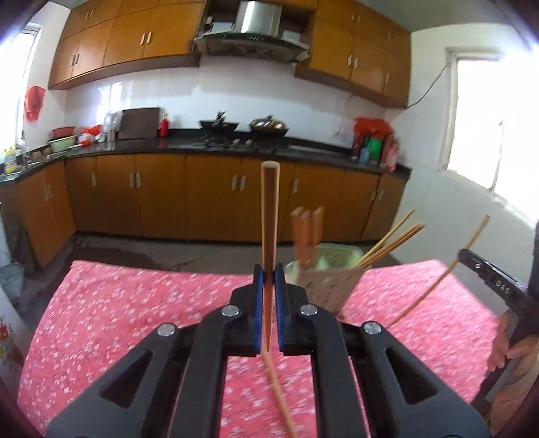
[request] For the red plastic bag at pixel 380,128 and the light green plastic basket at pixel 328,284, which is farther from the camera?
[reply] the red plastic bag
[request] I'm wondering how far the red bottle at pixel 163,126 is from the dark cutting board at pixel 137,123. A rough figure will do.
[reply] approx. 0.29m
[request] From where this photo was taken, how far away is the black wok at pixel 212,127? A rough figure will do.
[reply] approx. 1.38m
